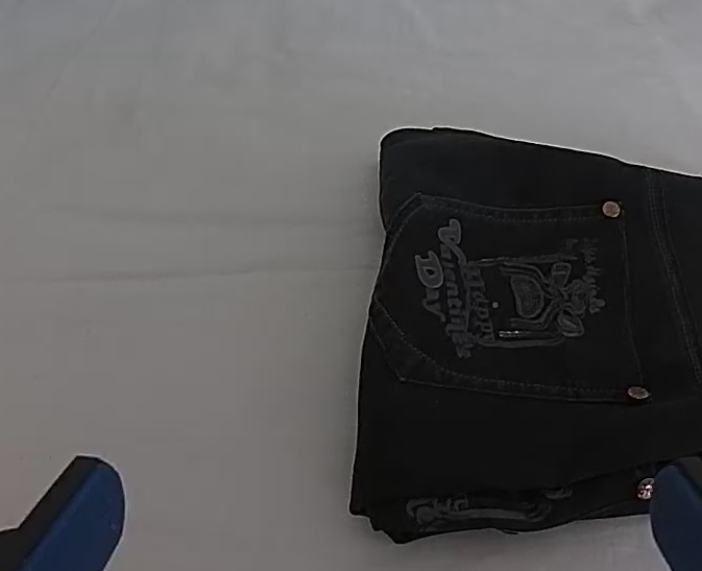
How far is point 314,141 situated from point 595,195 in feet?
0.711

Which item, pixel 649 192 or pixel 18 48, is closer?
pixel 649 192

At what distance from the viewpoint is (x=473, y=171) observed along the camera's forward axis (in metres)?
0.383

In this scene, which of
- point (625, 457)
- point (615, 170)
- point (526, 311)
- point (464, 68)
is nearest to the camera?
point (625, 457)

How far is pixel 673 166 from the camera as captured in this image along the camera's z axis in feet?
1.462

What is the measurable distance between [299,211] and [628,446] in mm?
263

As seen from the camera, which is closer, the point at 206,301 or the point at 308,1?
the point at 206,301

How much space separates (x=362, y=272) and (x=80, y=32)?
483 millimetres

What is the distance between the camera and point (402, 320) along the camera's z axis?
0.991ft

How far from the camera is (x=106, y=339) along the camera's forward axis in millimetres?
365

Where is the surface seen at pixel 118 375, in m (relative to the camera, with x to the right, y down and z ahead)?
(-0.133, 0.051, 0.349)

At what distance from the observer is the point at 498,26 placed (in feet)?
1.952

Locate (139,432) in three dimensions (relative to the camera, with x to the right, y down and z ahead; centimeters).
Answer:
(-11.3, 7.8, 32.5)

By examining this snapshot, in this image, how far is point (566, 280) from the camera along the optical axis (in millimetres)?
315

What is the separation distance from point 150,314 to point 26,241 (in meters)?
0.132

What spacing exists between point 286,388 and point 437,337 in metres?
0.094

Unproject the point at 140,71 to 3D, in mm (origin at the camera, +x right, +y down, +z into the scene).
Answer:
(-203, -202, 569)

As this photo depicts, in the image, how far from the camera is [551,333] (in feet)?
0.965

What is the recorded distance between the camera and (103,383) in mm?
346

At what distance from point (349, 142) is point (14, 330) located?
0.906ft

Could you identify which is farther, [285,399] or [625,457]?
[285,399]

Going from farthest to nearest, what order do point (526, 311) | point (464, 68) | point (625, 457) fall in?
point (464, 68) > point (526, 311) > point (625, 457)

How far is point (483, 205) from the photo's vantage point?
0.362 meters
